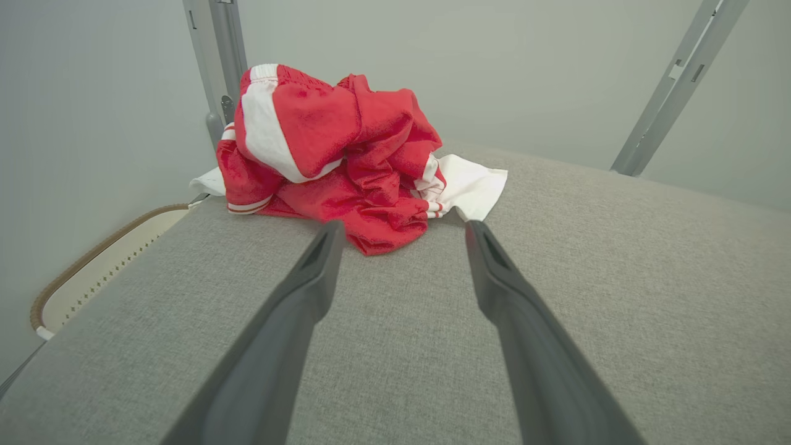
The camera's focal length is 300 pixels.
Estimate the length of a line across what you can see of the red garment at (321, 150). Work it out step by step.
Actual span ≈ 18.9 cm
Endpoints: (234, 123), (442, 189)
Apparent span = √((442 - 234)² + (189 - 123)²) = 218 px
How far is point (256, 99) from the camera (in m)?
0.232
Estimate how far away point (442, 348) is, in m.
0.200
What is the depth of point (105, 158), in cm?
49.1
